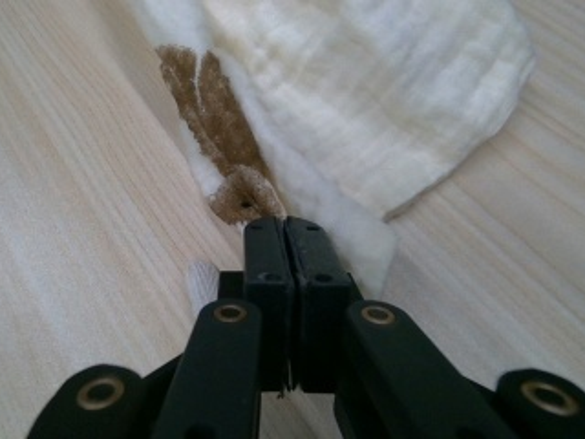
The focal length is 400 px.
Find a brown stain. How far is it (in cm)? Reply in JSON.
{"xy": [245, 200], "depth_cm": 10.3}
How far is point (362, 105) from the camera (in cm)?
11.4
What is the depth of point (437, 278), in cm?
11.3
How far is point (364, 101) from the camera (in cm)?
11.4
